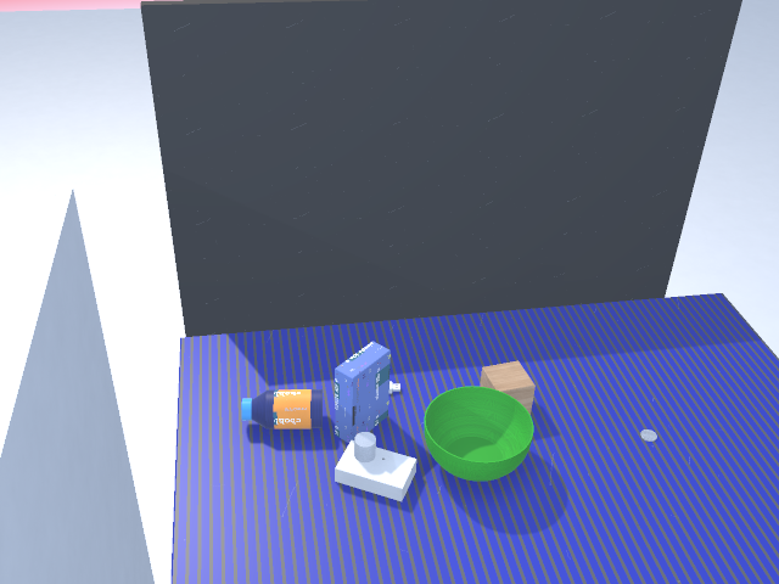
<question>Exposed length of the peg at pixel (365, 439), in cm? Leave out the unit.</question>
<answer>2.8</answer>
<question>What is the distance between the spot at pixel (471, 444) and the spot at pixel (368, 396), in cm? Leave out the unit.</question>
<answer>15.8</answer>
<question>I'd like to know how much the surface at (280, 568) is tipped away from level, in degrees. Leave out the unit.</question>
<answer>0</answer>
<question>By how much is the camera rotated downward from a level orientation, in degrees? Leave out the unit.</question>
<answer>35</answer>
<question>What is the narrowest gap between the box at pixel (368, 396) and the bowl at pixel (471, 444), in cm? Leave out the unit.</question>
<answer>7.0</answer>
